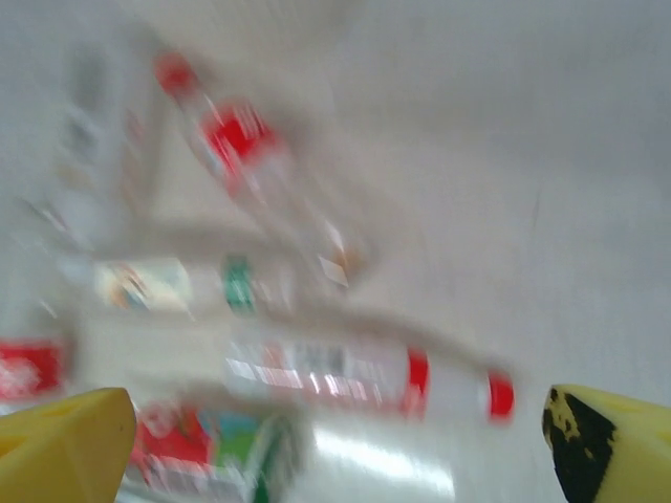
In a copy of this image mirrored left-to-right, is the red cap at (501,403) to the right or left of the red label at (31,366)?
Left.
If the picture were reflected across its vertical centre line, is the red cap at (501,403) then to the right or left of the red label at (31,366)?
Left.
